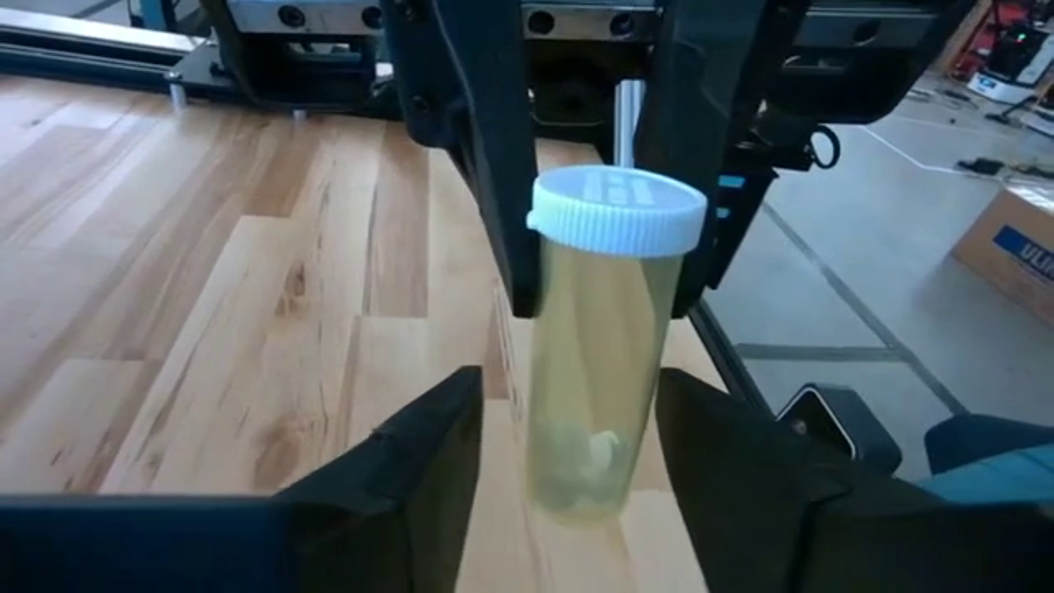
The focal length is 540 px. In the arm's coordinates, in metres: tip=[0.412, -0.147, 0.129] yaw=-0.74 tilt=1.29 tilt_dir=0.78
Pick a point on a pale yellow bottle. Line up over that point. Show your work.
Pale yellow bottle: at (616, 216)
Spot straight below the gripper: (580, 394)
Error right in the picture ≈ -0.004 m
Error up in the picture ≈ -0.001 m
Picture right, in the arm's axes = (cos(yaw), sin(yaw)) = (cos(-0.74), sin(-0.74)) = (0.738, -0.674)
Picture up, in the arm's axes = (-sin(yaw), cos(yaw)) = (0.674, 0.738)
Move = error right × picture right + error up × picture up = -0.004 × (0.738, -0.674) + (-0.001) × (0.674, 0.738) = (-0.004, 0.002) m
Target = tip + move = (0.412, -0.147) + (-0.004, 0.002) = (0.408, -0.145) m
Length of the move = √((-0.004)² + 0.002²) = 0.004 m
Lined up before moving (within 0.02 m)? 0.004 < 0.02, so yes
